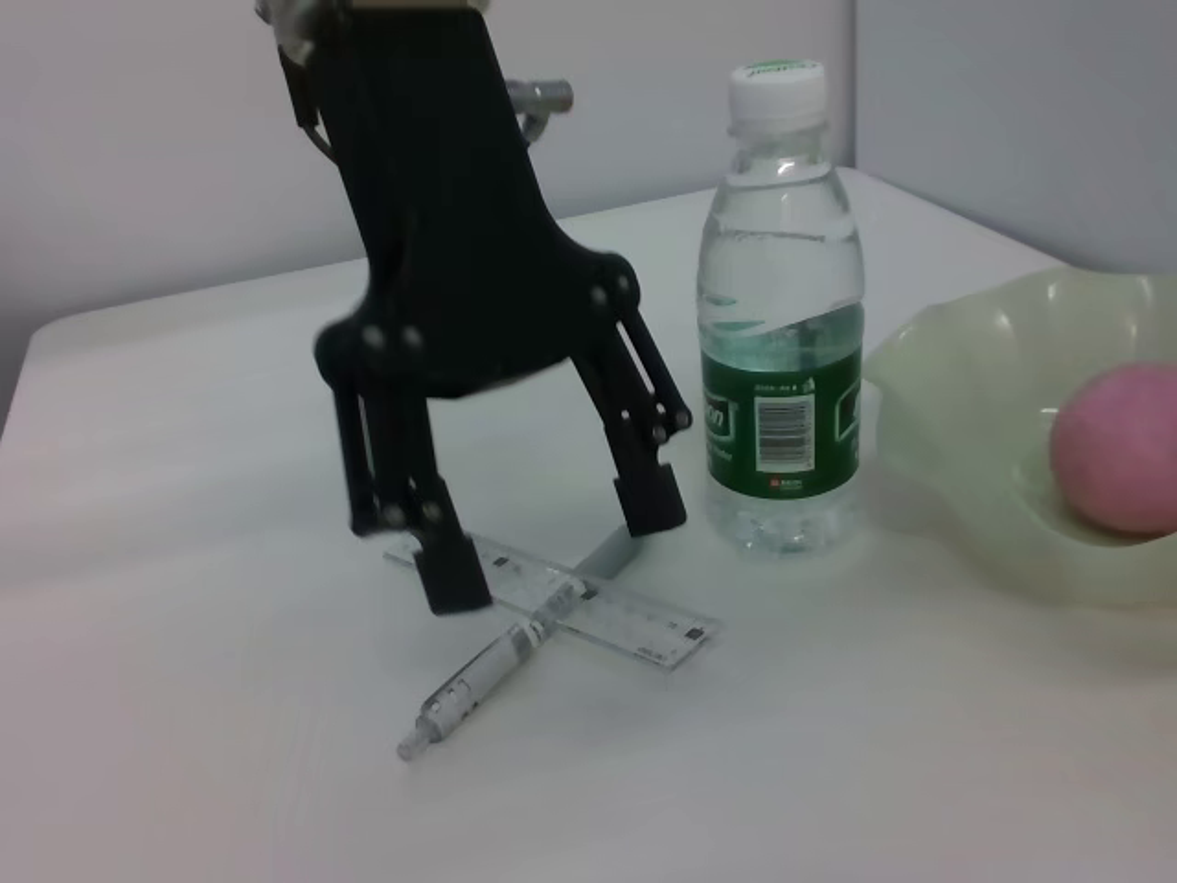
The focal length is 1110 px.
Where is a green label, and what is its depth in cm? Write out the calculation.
Pixel: (784, 431)
Edge pixels: (704, 427), (857, 424)
Apparent size = √((857 − 704)² + (427 − 424)²) = 153 px
Actual size ≈ 5.6 cm
Distance from the camera = focal length × actual size / apparent size = 1110 × 5.6 / 153 = 40.6 cm
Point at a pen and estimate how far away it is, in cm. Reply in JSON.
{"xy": [506, 657], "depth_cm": 38.4}
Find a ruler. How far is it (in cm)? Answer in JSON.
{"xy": [617, 622], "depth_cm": 40.5}
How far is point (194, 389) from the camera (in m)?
0.621
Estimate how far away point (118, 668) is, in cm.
41.1
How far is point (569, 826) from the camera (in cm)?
32.6
